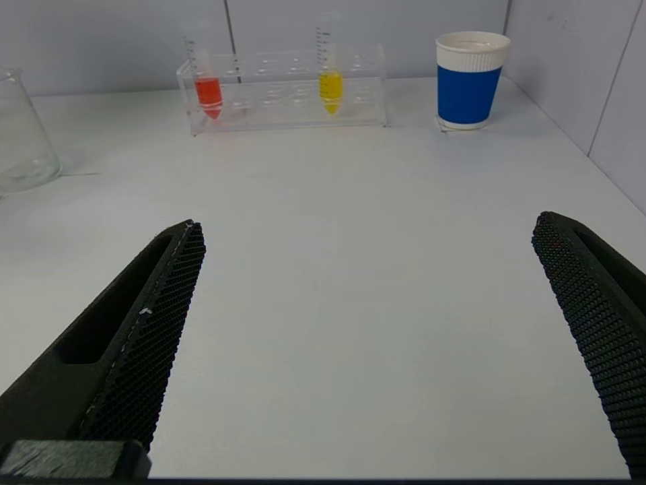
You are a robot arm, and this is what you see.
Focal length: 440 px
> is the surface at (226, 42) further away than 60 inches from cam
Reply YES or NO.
NO
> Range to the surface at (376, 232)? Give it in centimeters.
approx. 35.6 centimeters
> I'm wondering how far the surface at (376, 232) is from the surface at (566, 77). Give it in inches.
approx. 11.9 inches
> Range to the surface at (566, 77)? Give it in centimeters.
approx. 46.8 centimeters
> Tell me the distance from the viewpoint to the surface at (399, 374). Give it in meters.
approx. 0.249 meters
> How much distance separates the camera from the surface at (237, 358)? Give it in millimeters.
approx. 266 millimeters
